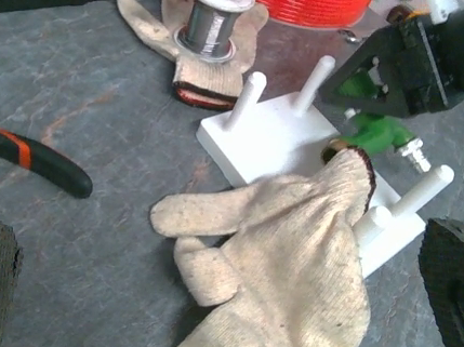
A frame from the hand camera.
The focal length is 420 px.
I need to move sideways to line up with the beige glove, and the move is 4 centimetres to the right.
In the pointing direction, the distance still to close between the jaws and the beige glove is 12 centimetres.
